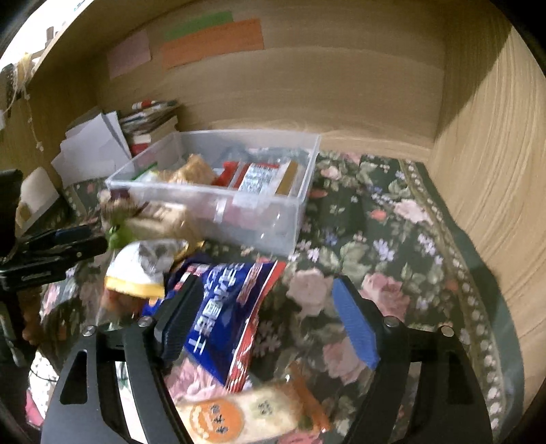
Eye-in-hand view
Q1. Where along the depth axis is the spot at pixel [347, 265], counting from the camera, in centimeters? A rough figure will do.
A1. It's about 19 centimeters away.

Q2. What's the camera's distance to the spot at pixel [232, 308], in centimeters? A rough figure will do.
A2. About 12 centimeters from the camera.

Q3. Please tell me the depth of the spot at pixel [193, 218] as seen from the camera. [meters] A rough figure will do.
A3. It's roughly 0.20 meters from the lens.

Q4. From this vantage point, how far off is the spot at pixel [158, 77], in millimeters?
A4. Maybe 312 millimeters.

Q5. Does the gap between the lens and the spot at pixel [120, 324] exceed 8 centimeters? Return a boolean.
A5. true

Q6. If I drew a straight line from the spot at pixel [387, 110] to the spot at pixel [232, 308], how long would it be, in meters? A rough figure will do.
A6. Around 0.37 meters, point to point.

